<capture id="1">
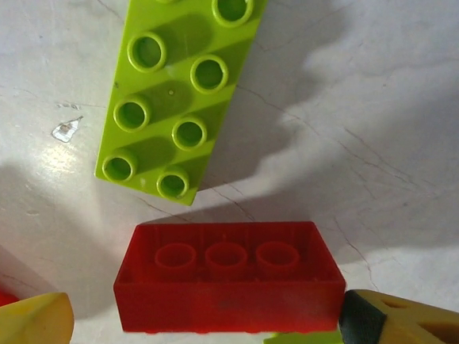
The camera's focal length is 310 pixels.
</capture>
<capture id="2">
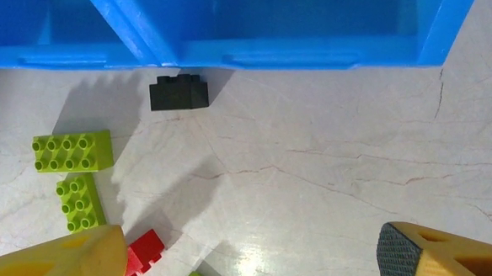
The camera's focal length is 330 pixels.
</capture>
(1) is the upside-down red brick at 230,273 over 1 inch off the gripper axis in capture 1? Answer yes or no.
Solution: No.
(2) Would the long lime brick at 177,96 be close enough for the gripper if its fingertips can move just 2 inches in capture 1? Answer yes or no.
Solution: No.
